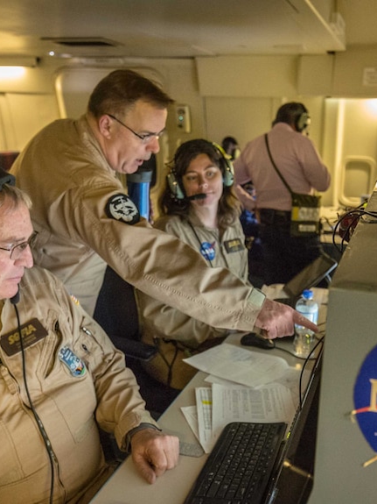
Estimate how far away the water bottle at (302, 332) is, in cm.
178.4
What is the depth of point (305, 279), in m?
2.05
